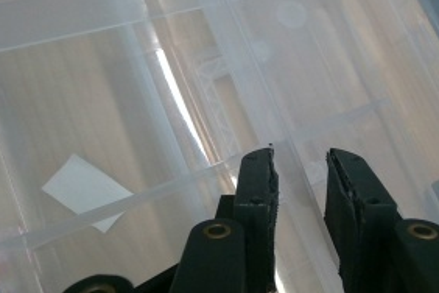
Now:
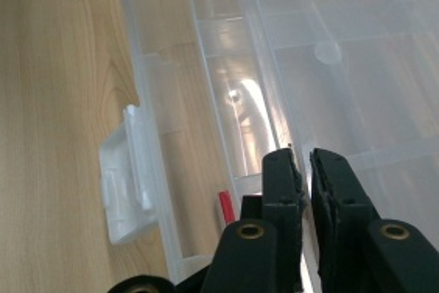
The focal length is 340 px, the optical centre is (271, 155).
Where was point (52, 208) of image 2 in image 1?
out of view
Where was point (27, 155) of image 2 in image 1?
out of view
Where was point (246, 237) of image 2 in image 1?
on the gripper
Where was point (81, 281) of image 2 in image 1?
out of view
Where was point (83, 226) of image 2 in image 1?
out of view
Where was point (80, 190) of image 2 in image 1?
out of view
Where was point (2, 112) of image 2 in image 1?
out of view
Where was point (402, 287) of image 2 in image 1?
on the gripper
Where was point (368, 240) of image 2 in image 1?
on the gripper
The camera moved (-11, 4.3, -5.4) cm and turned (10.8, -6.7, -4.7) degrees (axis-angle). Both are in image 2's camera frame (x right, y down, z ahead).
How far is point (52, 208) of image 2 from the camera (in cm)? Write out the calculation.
Match in image 1: out of view, so can't triangulate
Depth by eye ~ 25.3 cm
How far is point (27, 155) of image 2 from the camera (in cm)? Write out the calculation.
Match in image 1: out of view, so can't triangulate
Depth by eye ~ 26.5 cm
